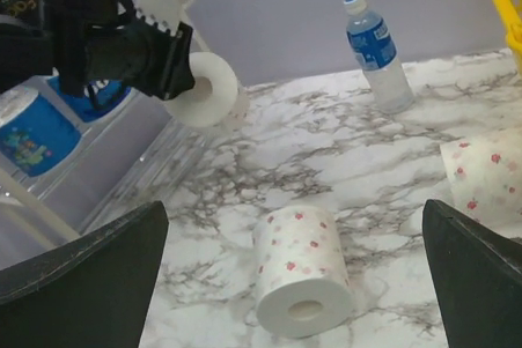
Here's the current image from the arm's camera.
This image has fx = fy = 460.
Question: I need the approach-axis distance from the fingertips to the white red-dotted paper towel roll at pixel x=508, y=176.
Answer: 20.0 cm.

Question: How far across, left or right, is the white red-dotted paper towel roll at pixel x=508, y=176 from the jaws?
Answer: 21.3 cm right to line up with the white red-dotted paper towel roll at pixel x=508, y=176.

